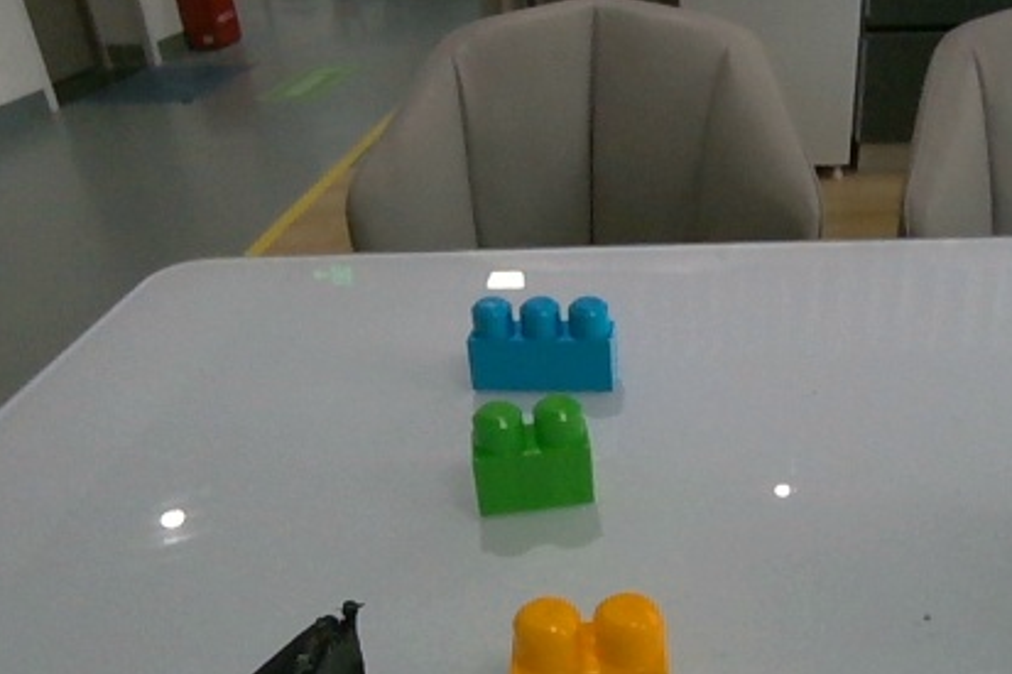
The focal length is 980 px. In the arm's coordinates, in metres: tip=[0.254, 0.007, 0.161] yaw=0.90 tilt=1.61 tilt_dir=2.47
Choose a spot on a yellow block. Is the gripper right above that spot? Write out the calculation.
Yellow block: at (591, 670)
Going straight down, the gripper lands: below the image
Offset right in the image ≈ -0.025 m
Offset up in the image ≈ 0.210 m
Image right, in the arm's axes = (cos(yaw), sin(yaw)) = (cos(0.90), sin(0.90)) = (0.622, 0.783)
Image up, in the arm's axes = (-sin(yaw), cos(yaw)) = (-0.783, 0.622)
Move = offset right × image right + offset up × image up = -0.025 × (0.622, 0.783) + 0.210 × (-0.783, 0.622) = (-0.180, 0.111) m
Target = tip + move = (0.254, 0.007) + (-0.180, 0.111) = (0.074, 0.118) m
Length of the move = √((-0.180)² + 0.111²) = 0.211 m
Lined up (within 0.02 m)? 0.211 ≥ 0.02, so no
